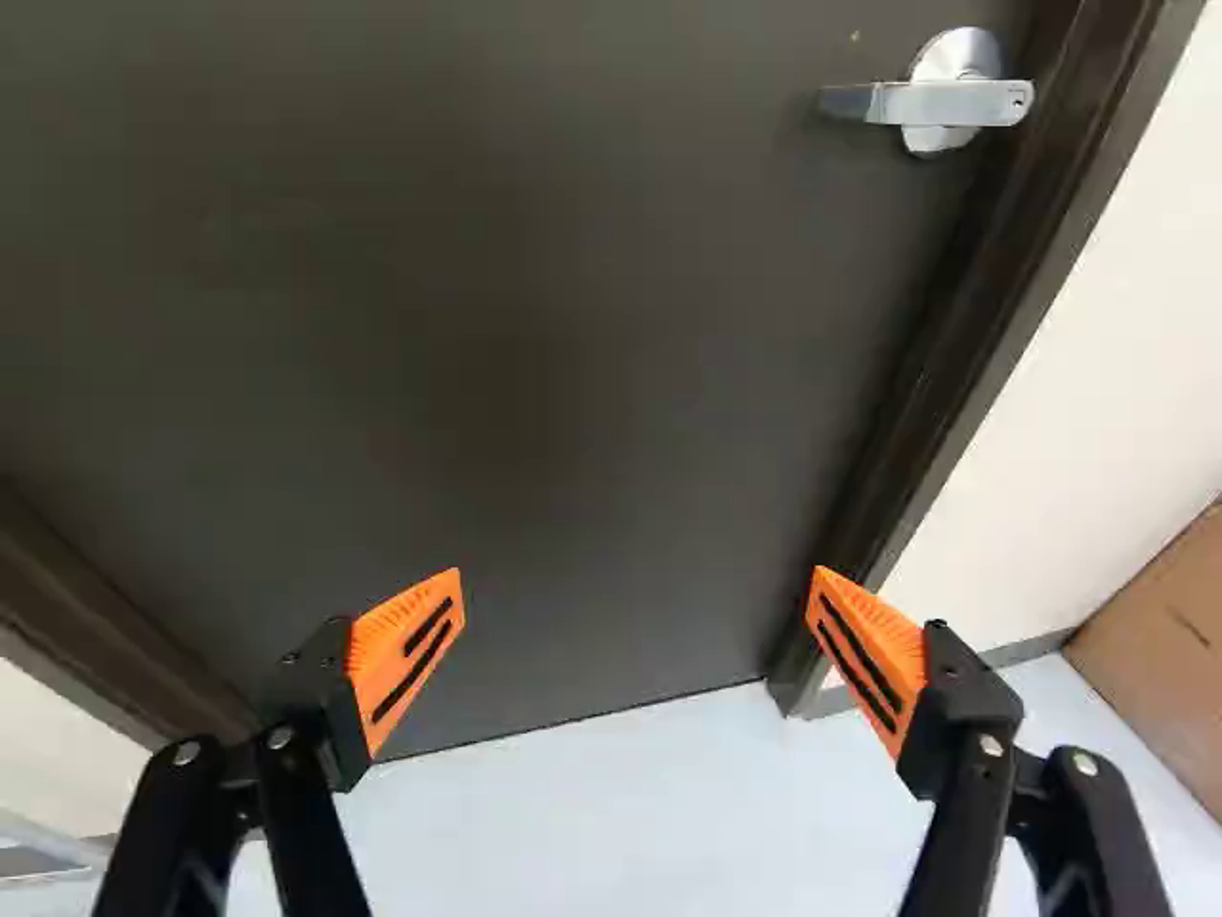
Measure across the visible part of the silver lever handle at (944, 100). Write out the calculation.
True size ≈ 14.3 cm
Endpoints: (819, 98), (1029, 103)
Size in the image = √((1029 - 819)² + (103 - 98)²) = 210 px
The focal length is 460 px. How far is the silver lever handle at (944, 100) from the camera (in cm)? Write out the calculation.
Depth = focal length · true size / size in the image = 460 · 14.3 / 210 = 31.3 cm
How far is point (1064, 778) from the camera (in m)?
0.096
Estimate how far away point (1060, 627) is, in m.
0.997
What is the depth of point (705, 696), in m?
0.968
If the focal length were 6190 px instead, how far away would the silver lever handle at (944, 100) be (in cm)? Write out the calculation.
Depth = focal length · true size / size in the image = 6190 · 14.3 / 210 = 421.5 cm
